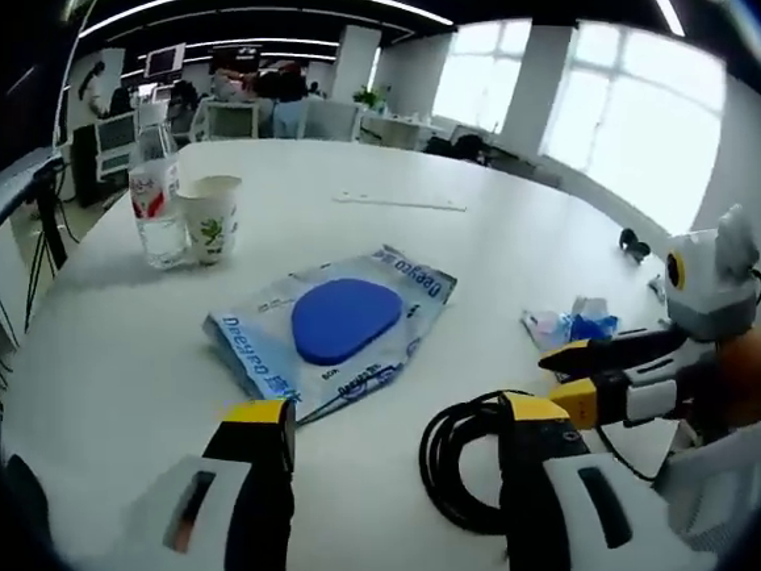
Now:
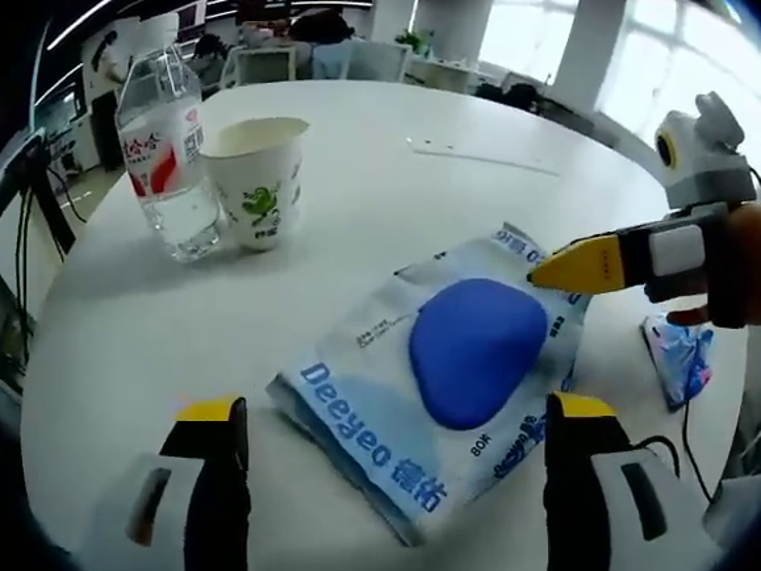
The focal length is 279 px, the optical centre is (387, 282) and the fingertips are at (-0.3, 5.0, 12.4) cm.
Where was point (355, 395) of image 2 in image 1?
[251, 336]
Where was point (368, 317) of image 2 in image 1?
[267, 296]
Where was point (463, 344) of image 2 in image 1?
[328, 314]
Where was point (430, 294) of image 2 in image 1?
[312, 286]
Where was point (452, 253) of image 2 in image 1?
[335, 264]
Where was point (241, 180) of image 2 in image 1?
[200, 214]
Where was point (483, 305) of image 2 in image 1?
[350, 295]
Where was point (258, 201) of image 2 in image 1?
[209, 228]
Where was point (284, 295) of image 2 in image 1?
[222, 288]
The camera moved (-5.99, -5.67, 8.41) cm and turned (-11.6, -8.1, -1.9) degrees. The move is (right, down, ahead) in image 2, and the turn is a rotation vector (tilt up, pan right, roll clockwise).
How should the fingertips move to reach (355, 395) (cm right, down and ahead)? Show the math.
Same point in image 1: (251, 336)
Lens distortion: small
With the camera's turn undone = (251, 336) rotated by (11.6, 8.1, 1.9) degrees = (298, 274)
Shift in y = 274 - 395 = -121 px
Pixels from centre = 274 - 282 = -8 px
Depth = (focal length * move down - pixels from centre * move ahead) / shift = (279 * (-5.67) - (-8) * 8.41) / (-121) = (-1581.93 - (-67.28)) / (-121) = -1514.65 / (-121) = 12.5 cm
Right of the camera: about -1.5 cm
Down from the camera: about 5.4 cm
Offset = (right, down, depth) - fingertips = (-1.5, 5.4, 12.5) - (-0.3, 5.0, 12.4) = (-1.2, 0.4, 0.1) cm
If I closed now, would that point be between the fingertips? yes
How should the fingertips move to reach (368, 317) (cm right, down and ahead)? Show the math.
Same point in image 1: (267, 296)
Lens distortion: small
With the camera's turn undone = (267, 296) rotated by (11.6, 8.1, 1.9) degrees = (311, 237)
Shift in y = 237 - 317 = -80 px
Pixels from centre = 237 - 282 = -45 px
Depth = (focal length * move down - pixels from centre * move ahead) / shift = (279 * (-5.67) - (-45) * 8.41) / (-80) = (-1581.93 - (-378.45)) / (-80) = -1203.48 / (-80) = 15.0 cm
Right of the camera = (x - centre x) * depth / focal length = (368 - 387) * 15.0 / 279 = -1.0 cm
Down from the camera = (y - centre y) * depth / focal length = (317 - 282) * 15.0 / 279 = 1.9 cm
Offset = (right, down, depth) - fingertips = (-1.0, 1.9, 15.0) - (-0.3, 5.0, 12.4) = (-0.7, -3.1, 2.6) cm
If I closed now, would that point be between the fingertips? no
